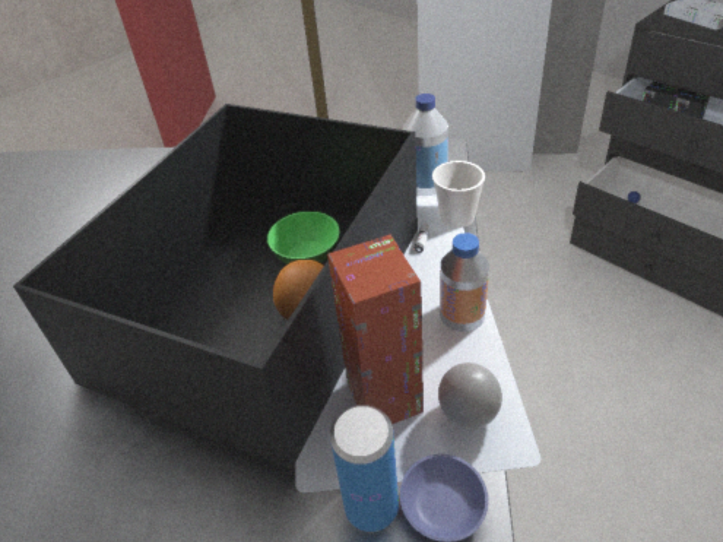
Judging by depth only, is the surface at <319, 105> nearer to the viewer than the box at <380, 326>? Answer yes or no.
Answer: no
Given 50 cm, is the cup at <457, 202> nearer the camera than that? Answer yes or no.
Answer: no
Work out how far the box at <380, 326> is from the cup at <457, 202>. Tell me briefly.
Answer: Close to 35.1 cm.
